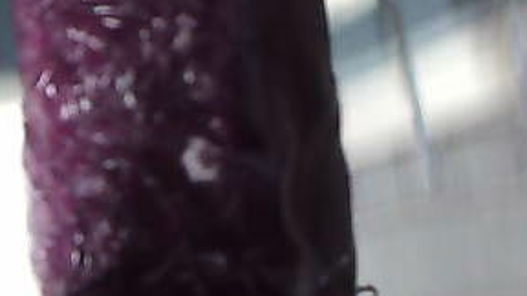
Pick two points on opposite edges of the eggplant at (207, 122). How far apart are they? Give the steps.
Real size ≈ 3.8 cm
Edges: (24, 140), (337, 110)
Size in pixels = √((337 − 24)² + (140 − 110)²) = 314 px
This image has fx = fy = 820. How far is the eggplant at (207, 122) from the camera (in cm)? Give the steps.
Depth = focal length × real size ÷ size in pixels = 820 × 3.8 ÷ 314 = 9.9 cm
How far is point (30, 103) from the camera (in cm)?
9.9
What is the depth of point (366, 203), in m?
0.283
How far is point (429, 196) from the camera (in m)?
0.258
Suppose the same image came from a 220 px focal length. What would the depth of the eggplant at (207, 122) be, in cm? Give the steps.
Depth = focal length × real size ÷ size in pixels = 220 × 3.8 ÷ 314 = 2.7 cm
